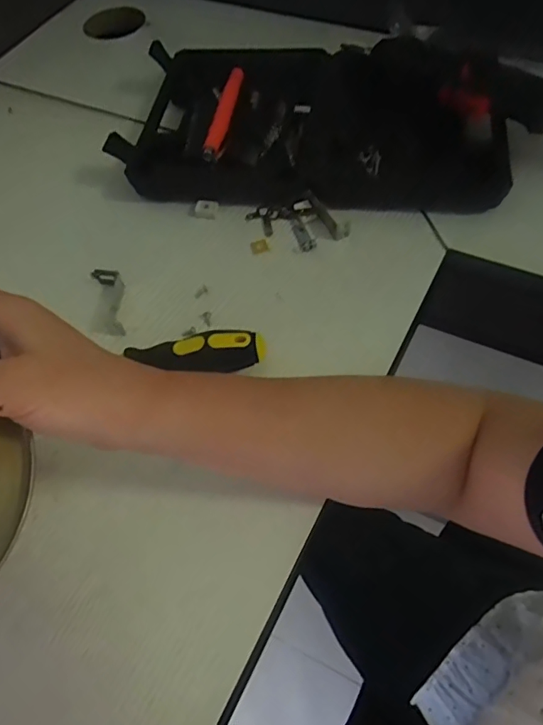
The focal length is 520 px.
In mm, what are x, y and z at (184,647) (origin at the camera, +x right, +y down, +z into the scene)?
(-52, 171, 305)

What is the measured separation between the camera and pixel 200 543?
332mm

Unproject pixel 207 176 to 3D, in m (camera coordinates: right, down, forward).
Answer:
(-0.060, -0.176, 0.506)

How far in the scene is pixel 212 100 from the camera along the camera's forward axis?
0.546 metres

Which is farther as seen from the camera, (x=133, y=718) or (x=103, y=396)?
(x=133, y=718)

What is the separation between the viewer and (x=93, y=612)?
31.0 cm

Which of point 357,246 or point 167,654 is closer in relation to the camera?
point 167,654

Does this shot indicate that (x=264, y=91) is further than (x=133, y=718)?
Yes

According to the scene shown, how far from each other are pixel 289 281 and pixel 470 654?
1.216ft

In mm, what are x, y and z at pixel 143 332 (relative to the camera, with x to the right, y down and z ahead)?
(-102, -24, 420)

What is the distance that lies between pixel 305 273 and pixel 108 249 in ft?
0.595

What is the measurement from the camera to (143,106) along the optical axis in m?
0.589

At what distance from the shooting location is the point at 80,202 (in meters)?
0.521

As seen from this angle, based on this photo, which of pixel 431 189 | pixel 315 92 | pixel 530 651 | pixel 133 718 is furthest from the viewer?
pixel 315 92

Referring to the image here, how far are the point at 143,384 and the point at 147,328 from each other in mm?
185

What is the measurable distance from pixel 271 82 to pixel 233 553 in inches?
18.75

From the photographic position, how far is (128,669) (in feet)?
0.973

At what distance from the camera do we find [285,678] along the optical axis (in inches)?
35.38

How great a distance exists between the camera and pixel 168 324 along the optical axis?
0.424m

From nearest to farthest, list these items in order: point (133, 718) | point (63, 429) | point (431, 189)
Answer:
point (63, 429) < point (133, 718) < point (431, 189)

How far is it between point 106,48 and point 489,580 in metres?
0.750

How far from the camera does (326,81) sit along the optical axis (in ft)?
1.772

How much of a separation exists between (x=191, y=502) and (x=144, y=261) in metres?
0.226
